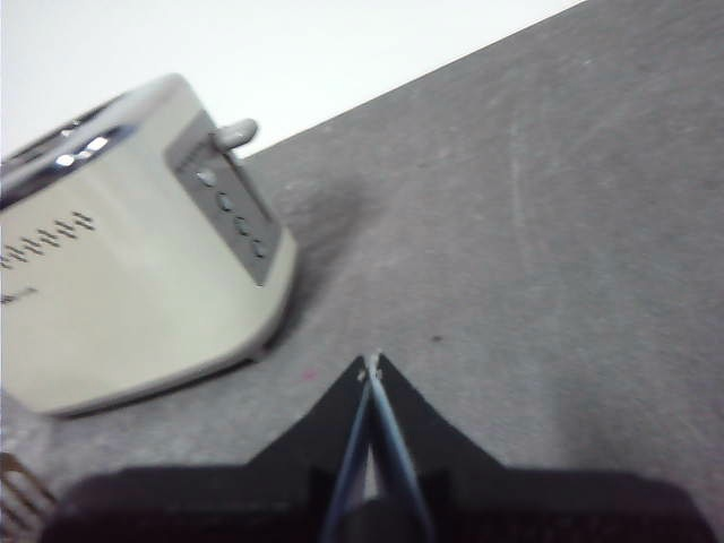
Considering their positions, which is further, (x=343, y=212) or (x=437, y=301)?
(x=343, y=212)

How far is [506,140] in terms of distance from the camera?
18.40 inches

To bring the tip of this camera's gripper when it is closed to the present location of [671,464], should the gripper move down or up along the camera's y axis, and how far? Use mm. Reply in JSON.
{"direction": "down", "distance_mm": 47}

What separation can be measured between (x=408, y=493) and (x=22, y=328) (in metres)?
0.355

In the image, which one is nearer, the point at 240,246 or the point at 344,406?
the point at 344,406

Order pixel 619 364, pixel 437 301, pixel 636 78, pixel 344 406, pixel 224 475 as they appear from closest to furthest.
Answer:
pixel 224 475 → pixel 344 406 → pixel 619 364 → pixel 437 301 → pixel 636 78

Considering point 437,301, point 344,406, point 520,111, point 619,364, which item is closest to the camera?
point 344,406

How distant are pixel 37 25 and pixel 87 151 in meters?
0.571

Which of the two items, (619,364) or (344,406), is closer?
(344,406)

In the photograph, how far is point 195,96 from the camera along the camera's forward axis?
0.360 meters

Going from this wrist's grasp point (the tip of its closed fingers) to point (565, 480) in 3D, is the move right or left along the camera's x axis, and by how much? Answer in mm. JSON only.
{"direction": "right", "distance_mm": 21}

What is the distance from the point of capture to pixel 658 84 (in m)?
0.424

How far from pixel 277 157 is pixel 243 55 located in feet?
0.467

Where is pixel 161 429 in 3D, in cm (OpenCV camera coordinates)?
(-14.9, 11.3, 36.4)

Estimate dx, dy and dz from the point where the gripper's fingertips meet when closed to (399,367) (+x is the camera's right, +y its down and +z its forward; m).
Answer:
(0.016, 0.029, 0.185)

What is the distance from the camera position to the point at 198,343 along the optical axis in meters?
0.349

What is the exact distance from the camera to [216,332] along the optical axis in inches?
13.66

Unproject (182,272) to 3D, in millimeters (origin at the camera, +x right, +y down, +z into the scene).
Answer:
(-118, 1, 322)

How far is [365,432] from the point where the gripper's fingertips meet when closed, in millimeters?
15

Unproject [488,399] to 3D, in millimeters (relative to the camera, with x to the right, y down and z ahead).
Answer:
(60, 67, 262)

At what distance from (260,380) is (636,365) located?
0.769 ft

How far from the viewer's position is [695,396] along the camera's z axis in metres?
0.218

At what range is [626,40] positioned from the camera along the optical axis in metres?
0.518

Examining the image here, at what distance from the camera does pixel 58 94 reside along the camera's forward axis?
2.459ft

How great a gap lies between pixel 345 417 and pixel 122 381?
1.093 feet

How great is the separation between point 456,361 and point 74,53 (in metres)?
0.718

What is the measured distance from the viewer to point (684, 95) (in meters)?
0.394
